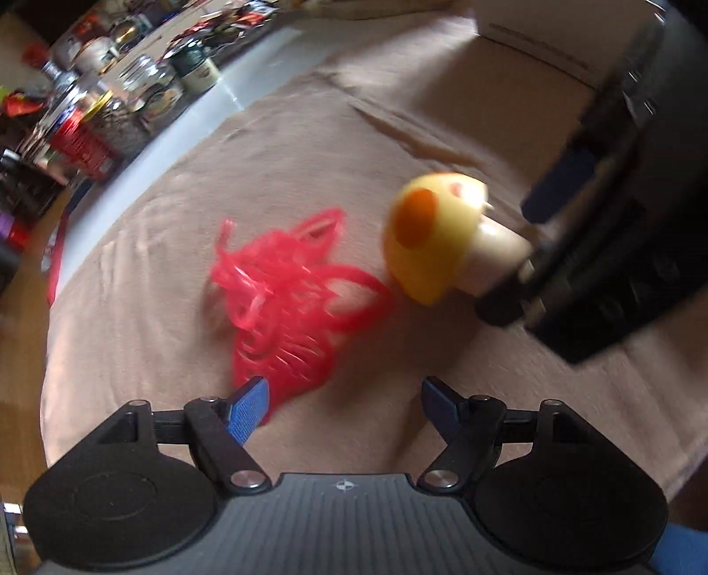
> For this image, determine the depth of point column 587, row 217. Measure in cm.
Estimated at 6.5 centimeters.
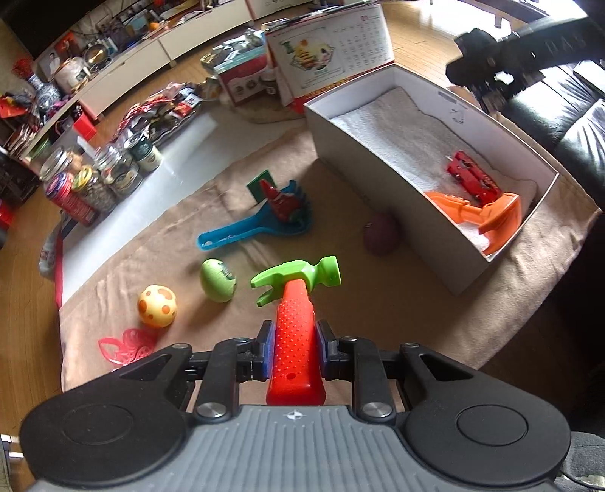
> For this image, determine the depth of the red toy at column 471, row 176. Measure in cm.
Estimated at 31.5 centimeters.
